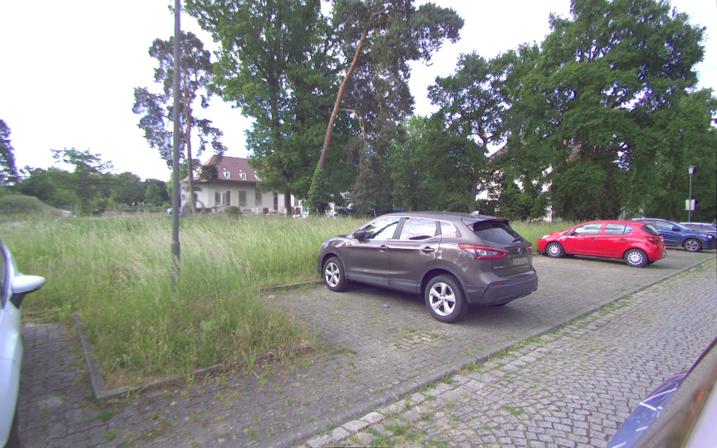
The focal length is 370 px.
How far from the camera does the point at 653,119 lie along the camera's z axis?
40035 mm

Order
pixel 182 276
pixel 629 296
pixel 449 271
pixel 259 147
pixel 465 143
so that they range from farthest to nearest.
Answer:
pixel 259 147
pixel 465 143
pixel 629 296
pixel 449 271
pixel 182 276

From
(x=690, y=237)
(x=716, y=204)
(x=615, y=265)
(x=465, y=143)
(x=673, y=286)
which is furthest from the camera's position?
(x=716, y=204)

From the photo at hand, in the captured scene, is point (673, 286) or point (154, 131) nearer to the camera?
point (673, 286)

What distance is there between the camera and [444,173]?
124ft

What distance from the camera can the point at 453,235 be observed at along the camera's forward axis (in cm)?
549

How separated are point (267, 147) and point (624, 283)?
28.0 metres

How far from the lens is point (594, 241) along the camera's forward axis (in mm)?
13075

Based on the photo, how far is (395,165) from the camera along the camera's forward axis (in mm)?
64176

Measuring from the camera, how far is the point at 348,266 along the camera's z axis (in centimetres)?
706

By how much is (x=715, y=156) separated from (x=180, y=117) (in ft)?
259

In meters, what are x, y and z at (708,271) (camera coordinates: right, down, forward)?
(10.54, 1.48, 11.02)

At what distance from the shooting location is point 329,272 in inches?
299

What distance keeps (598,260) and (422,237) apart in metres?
10.3

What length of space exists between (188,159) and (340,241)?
132 feet

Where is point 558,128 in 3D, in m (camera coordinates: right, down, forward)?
(22.53, -9.61, 40.71)

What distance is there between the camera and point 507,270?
5288 millimetres

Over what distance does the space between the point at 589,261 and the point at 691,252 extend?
339 inches

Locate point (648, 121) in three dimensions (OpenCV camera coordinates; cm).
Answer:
(3475, -1113, 4365)

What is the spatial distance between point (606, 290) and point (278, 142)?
27.3 metres

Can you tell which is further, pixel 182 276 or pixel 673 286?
pixel 673 286

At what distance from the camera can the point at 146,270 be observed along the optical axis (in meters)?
4.22

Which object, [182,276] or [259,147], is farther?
[259,147]
